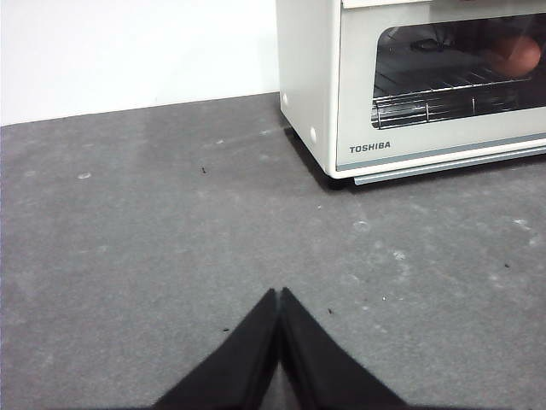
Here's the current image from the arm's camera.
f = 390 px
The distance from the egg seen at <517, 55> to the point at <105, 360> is 421 millimetres.
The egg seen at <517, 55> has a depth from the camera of 358 millimetres.
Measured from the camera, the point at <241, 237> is 352 millimetres away.
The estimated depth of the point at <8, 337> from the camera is 268 millimetres.
